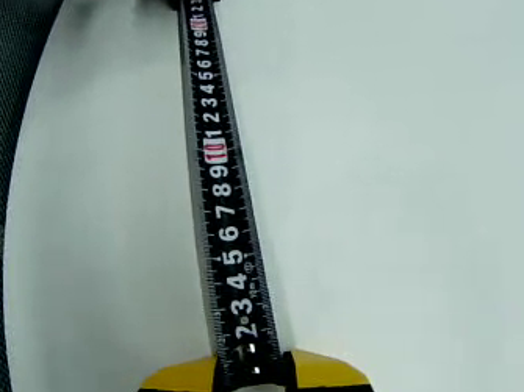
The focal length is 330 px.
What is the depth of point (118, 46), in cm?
20.0
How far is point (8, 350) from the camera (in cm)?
12.8
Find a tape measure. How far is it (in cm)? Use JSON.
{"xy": [236, 291], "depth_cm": 12.5}
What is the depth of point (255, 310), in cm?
12.2
